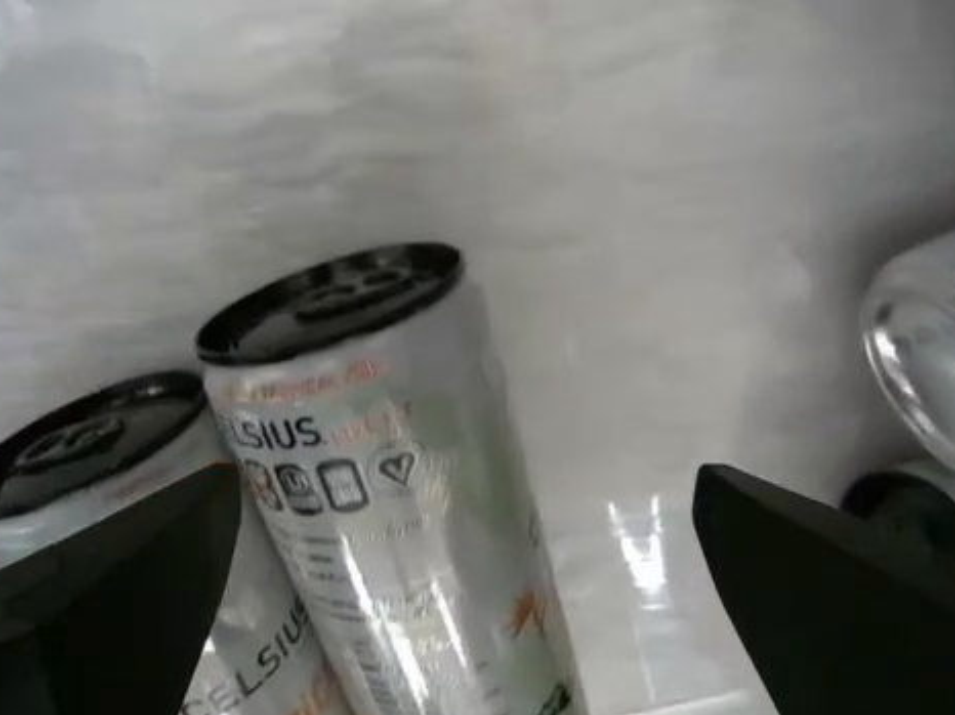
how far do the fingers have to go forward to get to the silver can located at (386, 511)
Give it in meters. around 0.005 meters
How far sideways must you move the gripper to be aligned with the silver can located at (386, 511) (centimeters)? left by 1.3 centimeters
